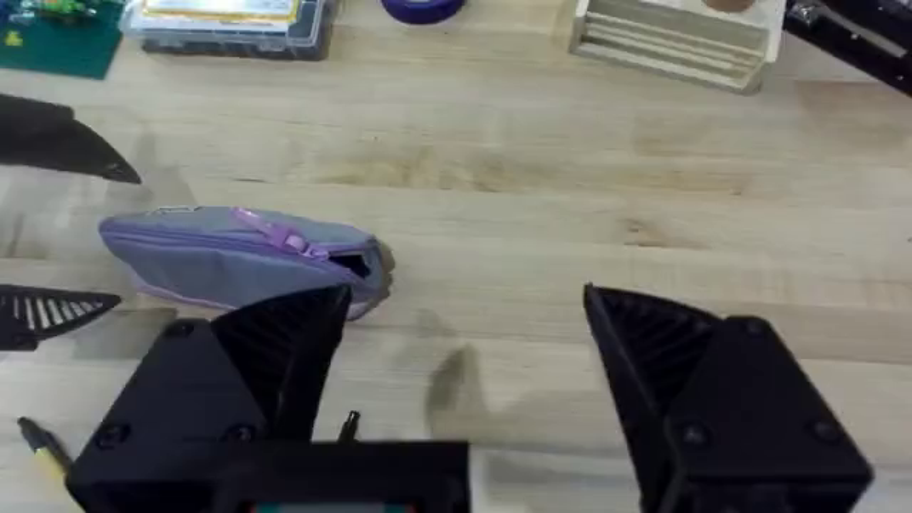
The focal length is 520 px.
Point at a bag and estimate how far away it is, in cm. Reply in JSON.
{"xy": [223, 257], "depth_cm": 38.0}
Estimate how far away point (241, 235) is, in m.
0.378
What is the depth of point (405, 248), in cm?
47.5
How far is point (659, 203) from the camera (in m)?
0.480
